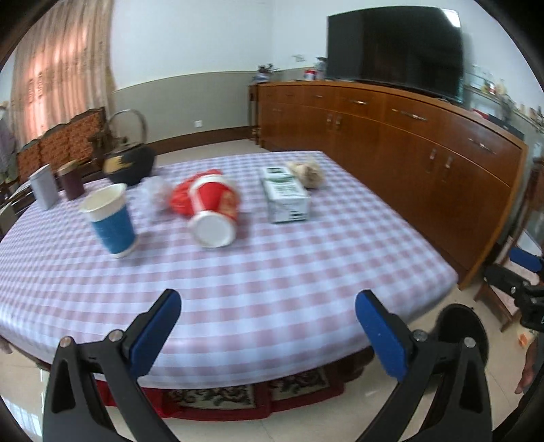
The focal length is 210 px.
* **3D distance between the green-and-white carton near (x=286, y=196) and the spot at pixel (x=435, y=200):** 90.4 cm
* **black kettle in frame:** yes
* **less depth (the spot at pixel (x=300, y=308) vs the spot at pixel (x=139, y=100)):** the spot at pixel (x=300, y=308)
* **distance camera to the blue paper cup:** 20.0 cm
